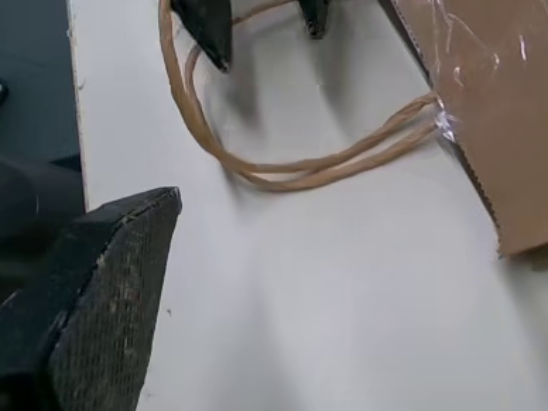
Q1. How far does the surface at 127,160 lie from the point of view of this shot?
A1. Around 19.2 centimeters.

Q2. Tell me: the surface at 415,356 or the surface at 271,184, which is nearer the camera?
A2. The surface at 415,356.

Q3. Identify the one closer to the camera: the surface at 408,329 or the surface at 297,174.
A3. The surface at 408,329.

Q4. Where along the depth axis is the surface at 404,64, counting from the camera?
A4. Around 19.5 centimeters.

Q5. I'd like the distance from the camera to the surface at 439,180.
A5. Around 17.3 centimeters.

